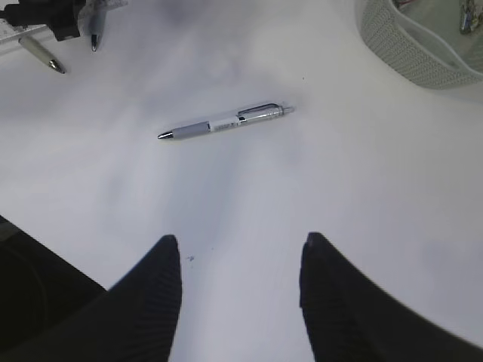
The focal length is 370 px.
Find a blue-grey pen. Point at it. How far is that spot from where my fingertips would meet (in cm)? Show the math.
Where the fingertips would meet: pixel (239, 244), depth: about 12.1 cm
Blue-grey pen: pixel (267, 112), depth: about 40.1 cm
Ahead = object depth - fingertip depth = 40.1 - 12.1 = 28.0 cm
Right of the fingertips: about 2.8 cm
Down from the fingertips: about -8.4 cm
Straight-line distance = sqrt(ahead^2 + right^2 + down^2) = sqrt(28.0^2 + 2.8^2 + (-8.4)^2) = 29.4 cm
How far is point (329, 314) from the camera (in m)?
0.091
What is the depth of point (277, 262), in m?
0.392
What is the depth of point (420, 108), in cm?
42.6
